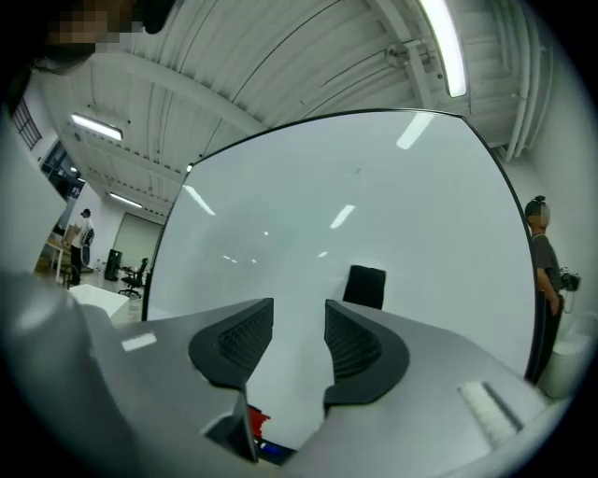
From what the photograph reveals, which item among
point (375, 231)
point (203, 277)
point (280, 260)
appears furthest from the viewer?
point (203, 277)

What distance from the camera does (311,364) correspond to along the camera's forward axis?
0.17 m

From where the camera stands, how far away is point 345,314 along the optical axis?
0.242 ft

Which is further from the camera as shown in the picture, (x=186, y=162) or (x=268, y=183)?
(x=186, y=162)

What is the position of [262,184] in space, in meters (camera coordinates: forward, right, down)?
(0.332, -0.093, -0.130)

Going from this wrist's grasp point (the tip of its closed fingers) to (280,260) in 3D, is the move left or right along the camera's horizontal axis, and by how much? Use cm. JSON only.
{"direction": "left", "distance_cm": 2.7}

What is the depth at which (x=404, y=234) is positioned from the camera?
0.640 ft

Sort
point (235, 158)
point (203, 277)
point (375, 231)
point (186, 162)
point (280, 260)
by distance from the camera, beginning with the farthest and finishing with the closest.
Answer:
point (186, 162), point (235, 158), point (203, 277), point (280, 260), point (375, 231)

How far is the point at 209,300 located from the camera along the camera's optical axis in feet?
0.89

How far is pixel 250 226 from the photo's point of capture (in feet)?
0.98

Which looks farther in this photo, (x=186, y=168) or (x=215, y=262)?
(x=186, y=168)

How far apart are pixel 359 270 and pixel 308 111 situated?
1.69m

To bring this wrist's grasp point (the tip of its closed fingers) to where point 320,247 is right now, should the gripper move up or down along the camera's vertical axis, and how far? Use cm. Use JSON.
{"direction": "up", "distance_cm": 3.4}

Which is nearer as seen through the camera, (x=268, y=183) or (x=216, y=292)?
(x=216, y=292)

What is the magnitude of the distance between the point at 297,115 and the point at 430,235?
66.54 inches

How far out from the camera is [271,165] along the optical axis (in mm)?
345

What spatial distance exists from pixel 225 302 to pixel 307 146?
414 millimetres

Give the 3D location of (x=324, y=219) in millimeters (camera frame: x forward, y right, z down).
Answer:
(248, 45, -30)

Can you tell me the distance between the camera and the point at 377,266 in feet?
0.64

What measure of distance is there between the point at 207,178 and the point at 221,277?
38.3 cm

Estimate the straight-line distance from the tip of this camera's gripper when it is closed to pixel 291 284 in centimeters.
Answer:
12.5

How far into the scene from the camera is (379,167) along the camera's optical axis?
0.805 ft

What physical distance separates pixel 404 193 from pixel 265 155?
36.1 centimetres

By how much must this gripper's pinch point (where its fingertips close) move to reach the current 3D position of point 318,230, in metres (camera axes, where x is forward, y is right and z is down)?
(0.139, 0.039, -0.064)

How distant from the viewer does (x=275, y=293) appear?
0.760ft

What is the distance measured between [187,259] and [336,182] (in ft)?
1.45

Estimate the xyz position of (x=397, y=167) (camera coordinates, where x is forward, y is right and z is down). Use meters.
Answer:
(0.233, 0.196, -0.138)
